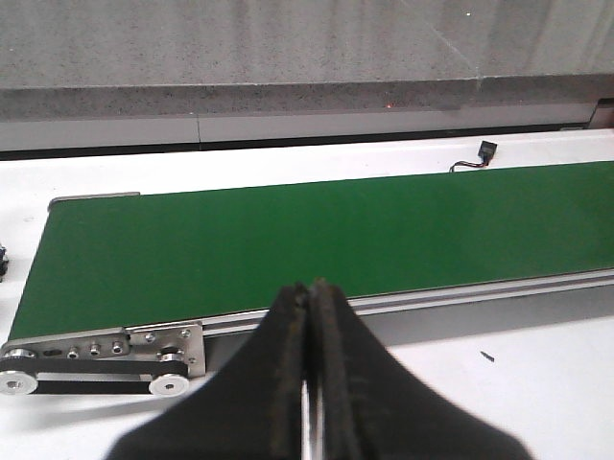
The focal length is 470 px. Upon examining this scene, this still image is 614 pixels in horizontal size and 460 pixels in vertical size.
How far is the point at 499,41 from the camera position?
74.1 cm

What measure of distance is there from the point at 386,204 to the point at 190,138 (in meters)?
0.30

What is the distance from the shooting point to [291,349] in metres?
0.08

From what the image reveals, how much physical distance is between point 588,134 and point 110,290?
2.306 feet

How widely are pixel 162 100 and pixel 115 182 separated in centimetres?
11.3

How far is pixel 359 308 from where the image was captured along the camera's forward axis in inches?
14.63

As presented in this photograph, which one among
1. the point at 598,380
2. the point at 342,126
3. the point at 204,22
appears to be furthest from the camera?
the point at 204,22

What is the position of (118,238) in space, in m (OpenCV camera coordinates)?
(-0.159, 0.025, 0.398)

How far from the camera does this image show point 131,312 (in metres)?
0.34

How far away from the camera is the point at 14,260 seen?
46.3cm

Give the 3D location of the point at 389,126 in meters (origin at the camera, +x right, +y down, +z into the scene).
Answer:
(0.116, -0.117, 0.671)

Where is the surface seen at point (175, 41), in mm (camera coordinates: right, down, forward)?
(-184, -232, 656)

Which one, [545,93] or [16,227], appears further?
[545,93]

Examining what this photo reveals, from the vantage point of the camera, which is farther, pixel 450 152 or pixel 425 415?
pixel 450 152

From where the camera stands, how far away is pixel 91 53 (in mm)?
609

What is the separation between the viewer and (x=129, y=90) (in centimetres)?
55.1

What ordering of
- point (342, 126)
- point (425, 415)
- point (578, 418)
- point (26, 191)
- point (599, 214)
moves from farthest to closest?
point (342, 126) → point (26, 191) → point (599, 214) → point (578, 418) → point (425, 415)

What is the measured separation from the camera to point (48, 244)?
388 millimetres

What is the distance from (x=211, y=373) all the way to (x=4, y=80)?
41.5cm

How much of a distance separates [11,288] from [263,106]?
0.34 metres

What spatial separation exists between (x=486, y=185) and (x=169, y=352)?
0.34 meters

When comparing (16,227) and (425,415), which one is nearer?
(425,415)

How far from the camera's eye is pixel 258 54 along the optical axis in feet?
2.11
